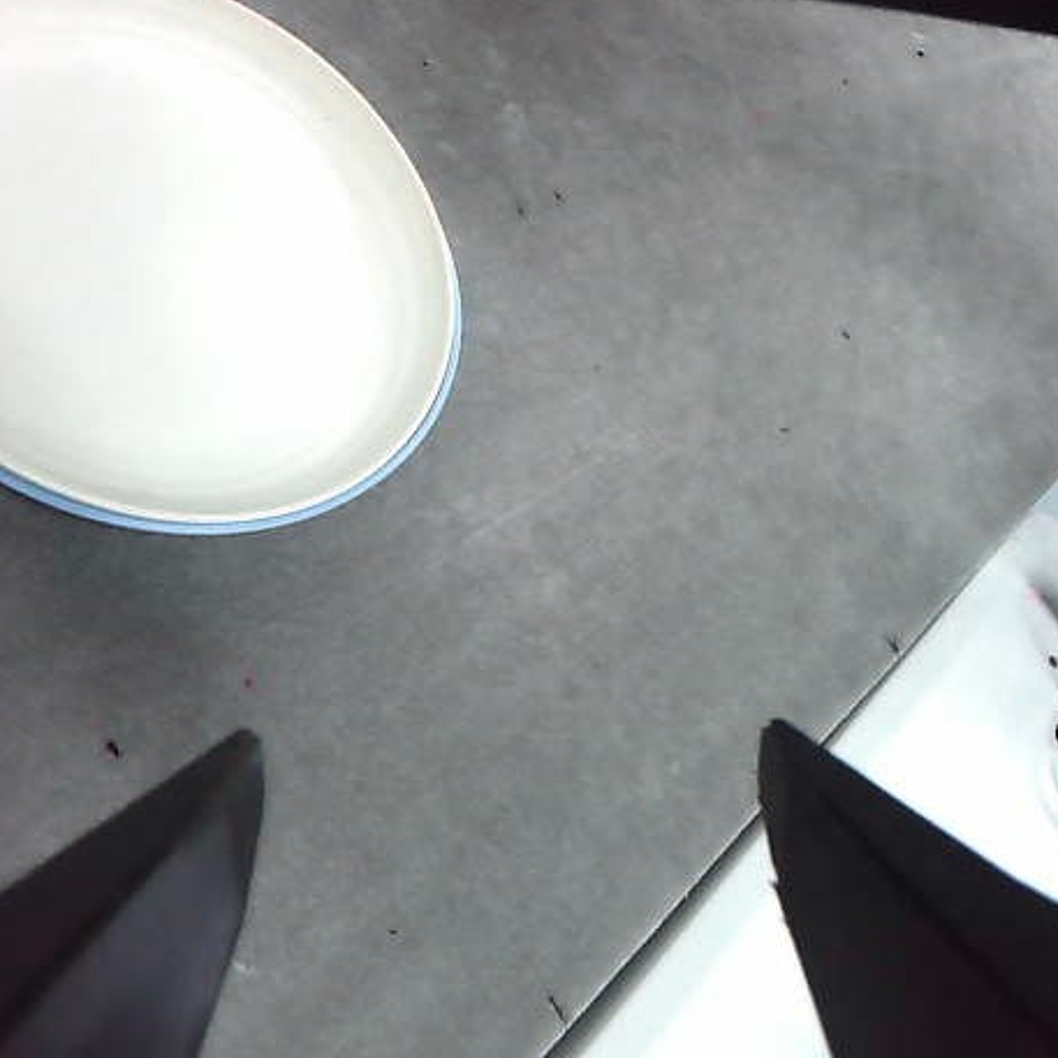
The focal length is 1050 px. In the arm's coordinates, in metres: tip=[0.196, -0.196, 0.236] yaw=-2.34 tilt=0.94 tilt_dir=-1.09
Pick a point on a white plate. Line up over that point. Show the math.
White plate: at (130, 246)
Spot straight below the gripper: (214, 960)
Error right in the picture ≈ -0.062 m
Error up in the picture ≈ 0.222 m
Picture right, in the arm's axes = (cos(yaw), sin(yaw)) = (cos(-2.34), sin(-2.34)) = (-0.696, -0.718)
Picture up, in the arm's axes = (-sin(yaw), cos(yaw)) = (0.718, -0.696)
Move = error right * picture right + error up * picture up = -0.062 * (-0.696, -0.718) + 0.222 * (0.718, -0.696) = (0.203, -0.110) m
Goal = tip + move = (0.196, -0.196) + (0.203, -0.110) = (0.399, -0.306) m
Length of the move = sqrt(0.203^2 + (-0.110)^2) = 0.231 m
Lined up before moving (within 0.02 m)? 0.231 >= 0.02, so no
